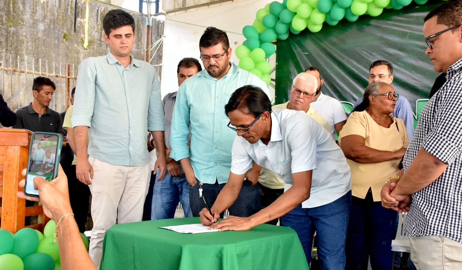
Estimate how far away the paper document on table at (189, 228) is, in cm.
182.5
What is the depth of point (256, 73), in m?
4.617
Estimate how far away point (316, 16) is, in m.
4.402
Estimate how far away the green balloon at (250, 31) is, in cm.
480.9
